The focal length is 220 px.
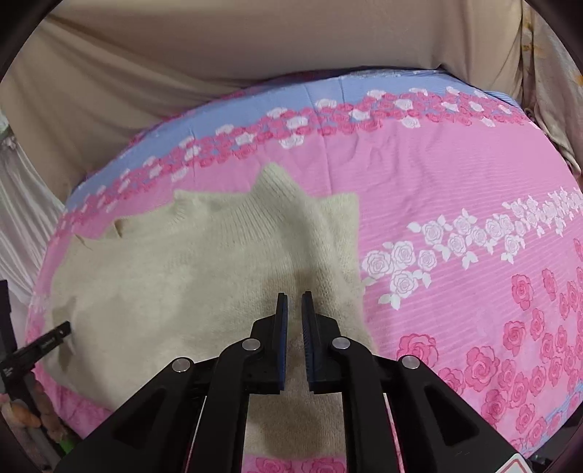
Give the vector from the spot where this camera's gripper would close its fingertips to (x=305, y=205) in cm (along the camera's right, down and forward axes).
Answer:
(0.7, -6.2, 1.9)

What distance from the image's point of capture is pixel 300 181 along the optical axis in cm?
25.8

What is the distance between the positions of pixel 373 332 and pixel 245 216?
0.14 meters

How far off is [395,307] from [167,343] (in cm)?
18.6

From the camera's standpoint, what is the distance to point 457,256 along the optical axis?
170mm

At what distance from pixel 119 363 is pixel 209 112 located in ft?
1.72

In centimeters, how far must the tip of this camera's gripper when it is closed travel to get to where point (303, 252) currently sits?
3.4

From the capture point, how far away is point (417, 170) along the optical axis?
0.23 metres

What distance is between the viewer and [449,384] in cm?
12.0

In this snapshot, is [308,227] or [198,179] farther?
[198,179]

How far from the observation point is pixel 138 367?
13.9 cm

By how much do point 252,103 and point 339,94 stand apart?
0.18m

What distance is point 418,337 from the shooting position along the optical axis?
149mm

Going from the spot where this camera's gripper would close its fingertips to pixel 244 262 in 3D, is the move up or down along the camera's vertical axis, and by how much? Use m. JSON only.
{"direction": "up", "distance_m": 0.023}

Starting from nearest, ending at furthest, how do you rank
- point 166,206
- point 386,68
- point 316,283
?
point 316,283 → point 166,206 → point 386,68

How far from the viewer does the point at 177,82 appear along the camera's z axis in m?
0.42

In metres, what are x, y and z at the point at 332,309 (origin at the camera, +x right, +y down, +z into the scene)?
(0.021, 0.036, 0.119)

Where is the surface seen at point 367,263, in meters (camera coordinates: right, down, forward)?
(0.064, 0.017, 0.190)

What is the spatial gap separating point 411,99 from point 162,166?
1.606ft

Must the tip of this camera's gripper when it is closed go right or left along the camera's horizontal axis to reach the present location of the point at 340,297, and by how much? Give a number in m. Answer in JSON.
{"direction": "right", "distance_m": 0.025}

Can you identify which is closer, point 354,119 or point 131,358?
point 131,358

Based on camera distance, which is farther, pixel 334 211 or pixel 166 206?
pixel 166 206

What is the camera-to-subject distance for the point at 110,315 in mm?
167

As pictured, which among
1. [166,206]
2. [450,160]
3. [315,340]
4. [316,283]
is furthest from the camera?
[166,206]

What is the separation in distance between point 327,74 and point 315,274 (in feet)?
1.76

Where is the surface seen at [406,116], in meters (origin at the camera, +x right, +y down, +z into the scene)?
(0.183, -0.208, 0.289)

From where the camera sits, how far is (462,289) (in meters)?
0.15
